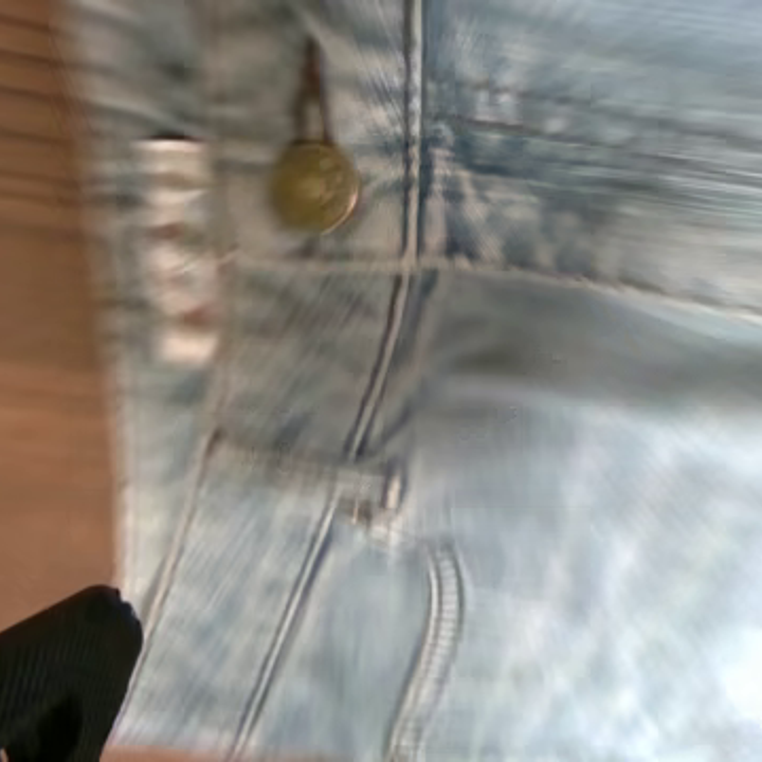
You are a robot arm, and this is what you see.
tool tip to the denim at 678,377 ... 105 millimetres
